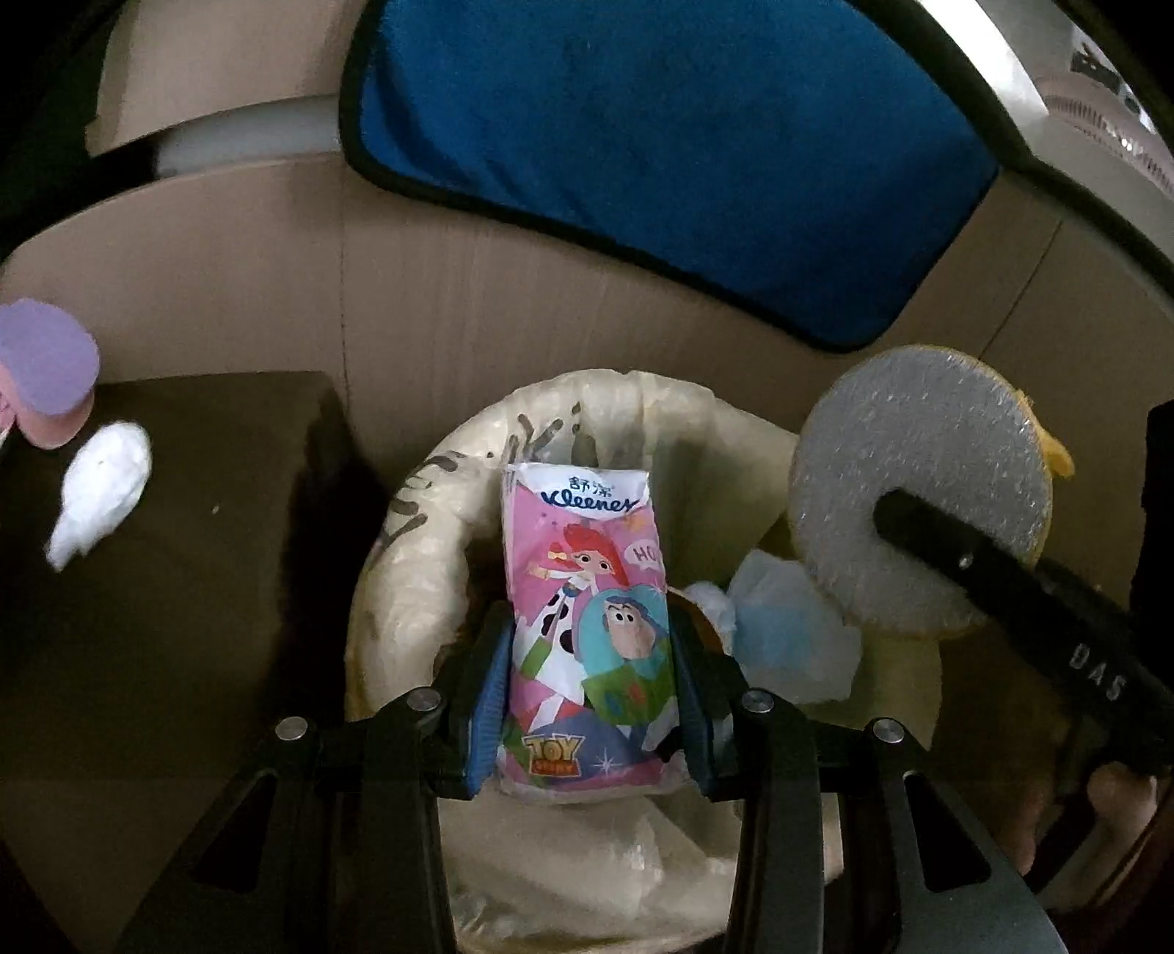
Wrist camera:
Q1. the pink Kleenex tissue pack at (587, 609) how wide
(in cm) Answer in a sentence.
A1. The estimated width of the pink Kleenex tissue pack at (587, 609) is 3.8 cm.

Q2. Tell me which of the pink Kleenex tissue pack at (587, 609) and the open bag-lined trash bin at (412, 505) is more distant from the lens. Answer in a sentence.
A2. When the pink Kleenex tissue pack at (587, 609) and the open bag-lined trash bin at (412, 505) are compared by camera distance, the farther is the open bag-lined trash bin.

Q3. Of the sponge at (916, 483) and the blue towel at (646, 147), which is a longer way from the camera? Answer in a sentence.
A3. Comparing the blue towel at (646, 147) and the sponge at (916, 483), the more distant object is the blue towel.

